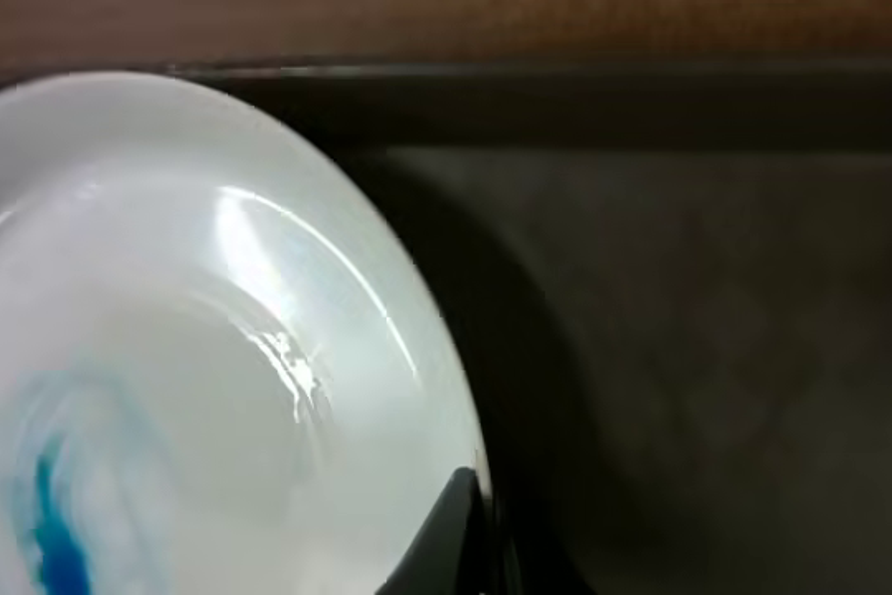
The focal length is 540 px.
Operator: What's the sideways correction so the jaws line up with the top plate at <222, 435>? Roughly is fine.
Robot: Something like 6 centimetres left.
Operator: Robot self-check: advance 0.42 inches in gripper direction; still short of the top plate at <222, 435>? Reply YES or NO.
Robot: YES
